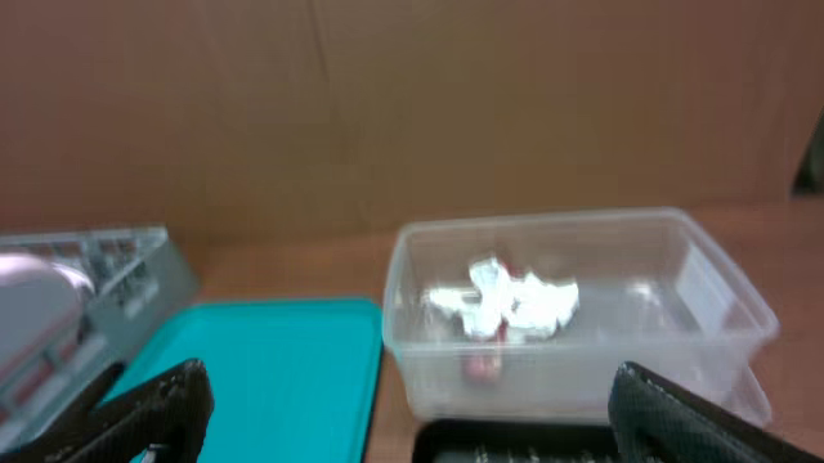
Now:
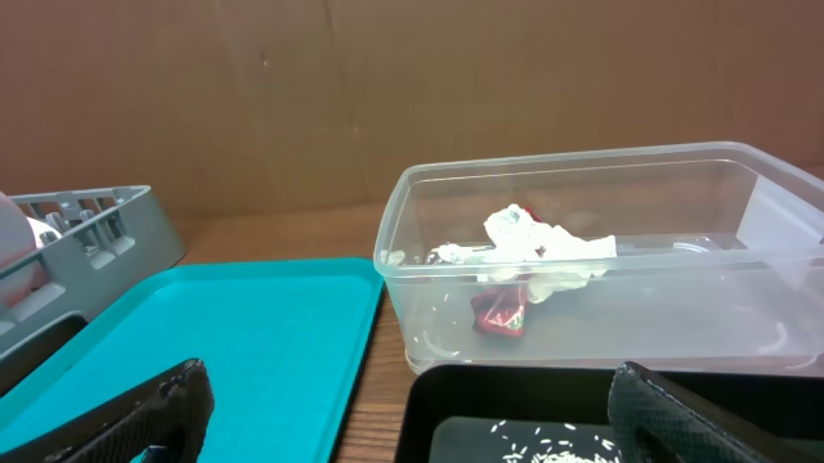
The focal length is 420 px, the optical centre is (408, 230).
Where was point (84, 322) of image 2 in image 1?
[122, 367]
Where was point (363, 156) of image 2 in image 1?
[358, 193]
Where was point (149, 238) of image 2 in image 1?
[170, 281]
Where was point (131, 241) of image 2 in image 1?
[155, 286]
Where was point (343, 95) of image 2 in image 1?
[339, 143]
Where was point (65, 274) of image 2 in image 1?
[104, 326]
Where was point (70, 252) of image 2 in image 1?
[107, 307]
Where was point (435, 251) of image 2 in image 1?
[427, 293]
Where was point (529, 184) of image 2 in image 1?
[506, 237]
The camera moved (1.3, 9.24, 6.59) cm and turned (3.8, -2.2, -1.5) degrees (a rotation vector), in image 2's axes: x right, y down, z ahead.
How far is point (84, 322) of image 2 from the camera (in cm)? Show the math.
Match in image 1: (122, 367)
Lens distortion: small
Without the rotation = (122, 367) rotated by (-3.8, 2.2, 1.5) degrees = (135, 387)
Parallax in y = 387 - 322 = 65 px
Pixels from centre = 387 - 230 = 157 px
Depth = (focal length · move down - pixels from centre · move ahead) / parallax = (420 · 9.24 - 157 · 6.59) / 65 = (3880.8 - 1034.63) / 65 = 2846.17 / 65 = 43.8 cm
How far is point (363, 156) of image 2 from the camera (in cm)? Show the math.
Match in image 1: (358, 193)
Lens distortion: small
Without the rotation = (358, 193) rotated by (-3.8, 2.2, 1.5) degrees = (375, 220)
Parallax in y = 220 - 156 = 64 px
Pixels from centre = 220 - 230 = -10 px
Depth = (focal length · move down - pixels from centre · move ahead) / parallax = (420 · 9.24 - (-10) · 6.59) / 64 = (3880.8 - (-65.9)) / 64 = 3946.7 / 64 = 61.7 cm
